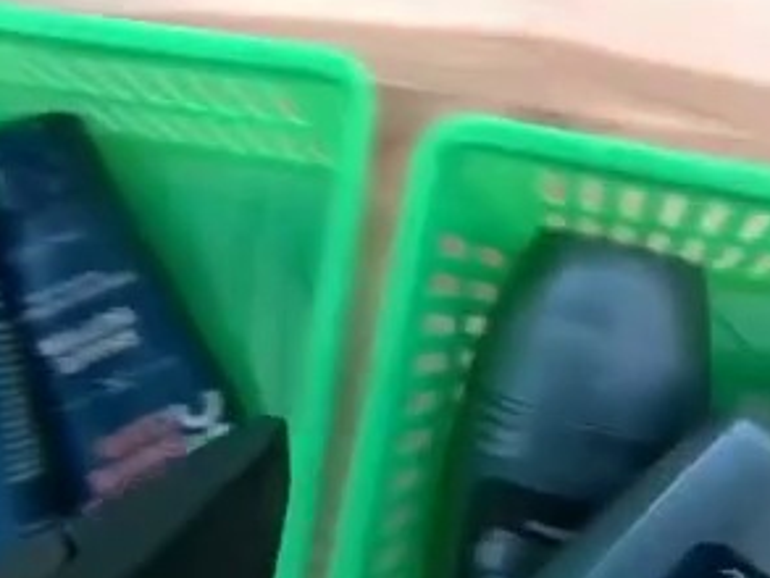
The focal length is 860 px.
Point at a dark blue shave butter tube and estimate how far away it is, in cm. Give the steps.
Position in the image: (127, 374)
Edges: (16, 328), (155, 265)
Size in the image = √((155 − 16)² + (328 − 265)²) = 153 px
Physical size ≈ 3.1 cm
Distance = focal length × physical size / size in the image = 860 × 3.1 / 153 = 17.4 cm
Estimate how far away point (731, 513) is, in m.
0.122
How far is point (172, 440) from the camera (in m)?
0.178
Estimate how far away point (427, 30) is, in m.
0.192
